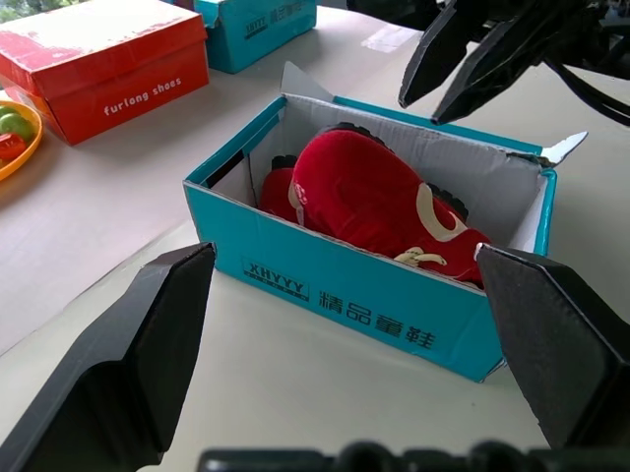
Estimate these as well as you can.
* **which nearer pixel <527, 238> or pixel <574, 309>:** pixel <574, 309>
* **line length pixel <459, 143> to pixel <111, 360>:** 27.3 cm
* **far object pixel <482, 44> vs pixel <249, 287>:** pixel <249, 287>
